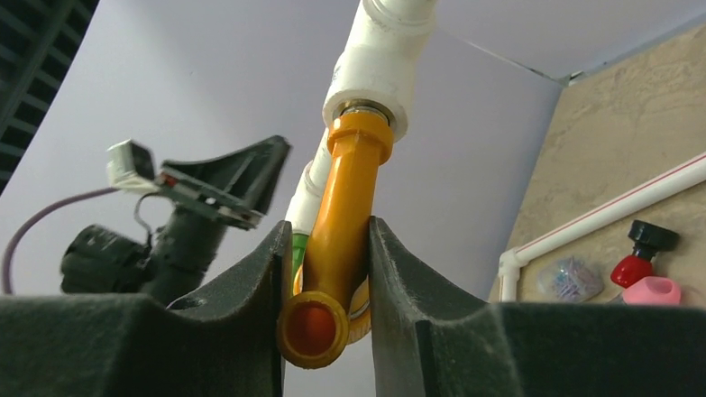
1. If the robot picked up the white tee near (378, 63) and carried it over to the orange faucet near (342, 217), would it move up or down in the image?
Down.
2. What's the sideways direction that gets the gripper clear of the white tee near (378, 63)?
Left.
